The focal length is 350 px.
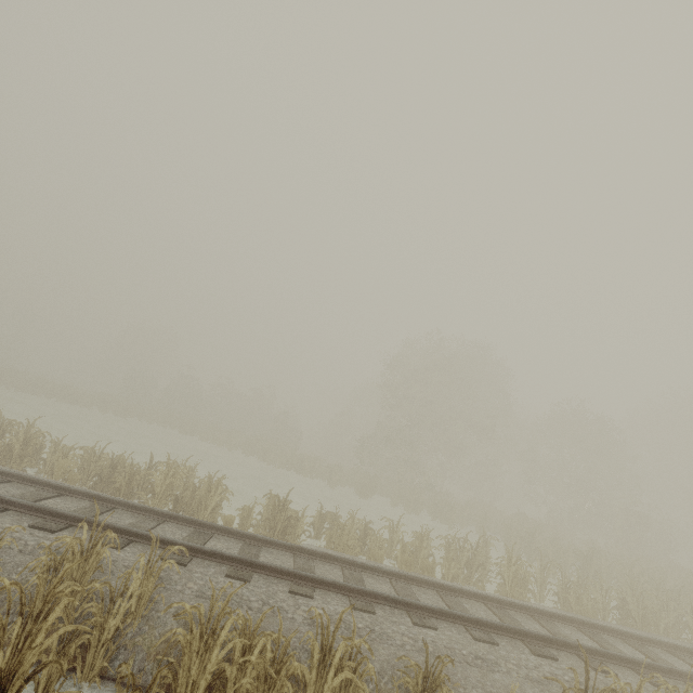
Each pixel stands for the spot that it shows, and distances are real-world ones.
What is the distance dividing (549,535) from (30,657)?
89.0 ft

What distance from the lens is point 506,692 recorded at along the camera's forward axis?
555 cm

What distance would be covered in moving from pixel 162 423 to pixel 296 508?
23.2 meters

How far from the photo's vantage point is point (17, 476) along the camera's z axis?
8195mm

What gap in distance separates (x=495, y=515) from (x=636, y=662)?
19.6 m

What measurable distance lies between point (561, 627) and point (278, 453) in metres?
24.8

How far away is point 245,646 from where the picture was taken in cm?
428

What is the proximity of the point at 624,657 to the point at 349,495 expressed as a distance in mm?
19987

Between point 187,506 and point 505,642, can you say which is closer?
point 505,642

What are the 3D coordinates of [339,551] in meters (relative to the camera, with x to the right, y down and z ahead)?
(-0.21, 6.10, 10.30)

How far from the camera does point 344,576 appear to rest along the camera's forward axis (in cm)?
785

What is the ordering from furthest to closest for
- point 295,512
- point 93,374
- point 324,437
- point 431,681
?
point 93,374 > point 324,437 > point 295,512 > point 431,681

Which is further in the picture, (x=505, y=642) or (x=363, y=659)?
(x=505, y=642)

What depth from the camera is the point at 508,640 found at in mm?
7023

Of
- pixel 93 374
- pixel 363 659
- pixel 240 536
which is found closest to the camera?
pixel 363 659

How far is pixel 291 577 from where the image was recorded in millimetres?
6953

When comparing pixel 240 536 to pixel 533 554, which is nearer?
pixel 240 536
